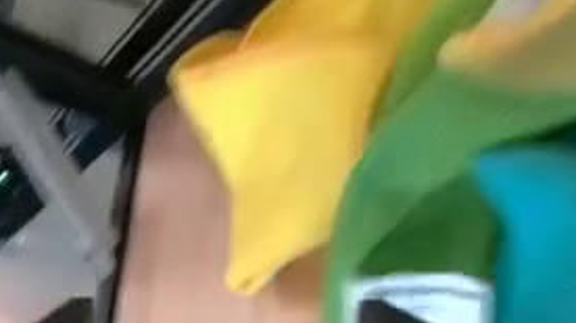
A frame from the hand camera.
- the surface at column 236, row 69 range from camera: 23 cm
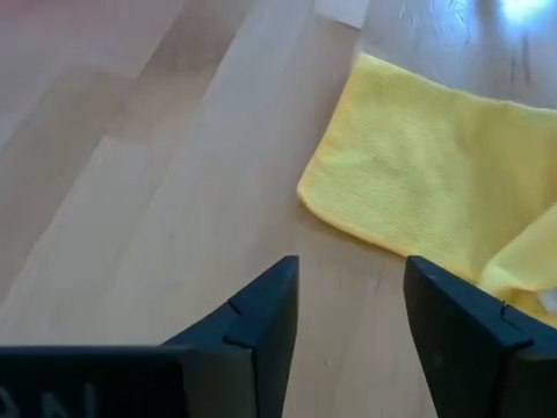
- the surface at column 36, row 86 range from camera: 27 cm
